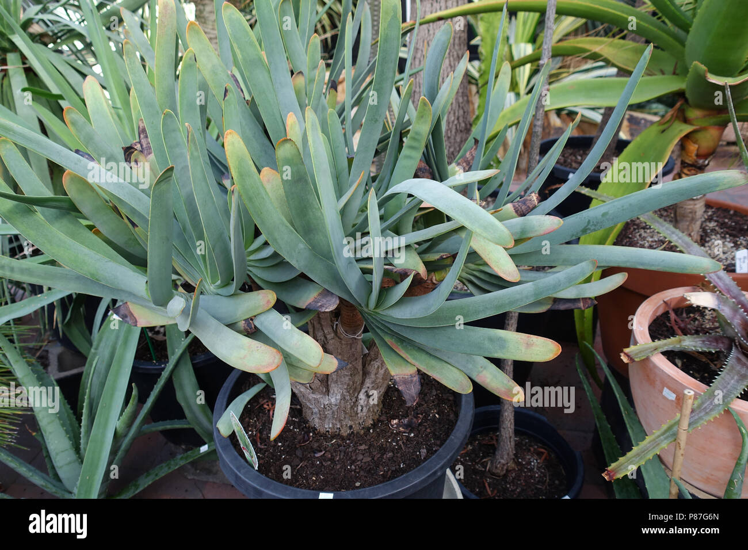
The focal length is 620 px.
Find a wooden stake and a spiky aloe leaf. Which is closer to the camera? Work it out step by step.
Wooden stake: at (680, 440), depth: about 92.9 cm
Spiky aloe leaf: at (607, 438), depth: about 128.6 cm
Depths: 92.9 < 128.6
Closer to the camera: wooden stake
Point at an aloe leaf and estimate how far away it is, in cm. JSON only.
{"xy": [498, 298], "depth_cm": 82.6}
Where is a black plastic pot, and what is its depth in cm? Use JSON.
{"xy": [388, 489], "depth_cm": 103.4}
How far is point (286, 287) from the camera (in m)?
0.919
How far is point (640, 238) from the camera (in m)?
1.664
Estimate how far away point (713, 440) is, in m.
1.100
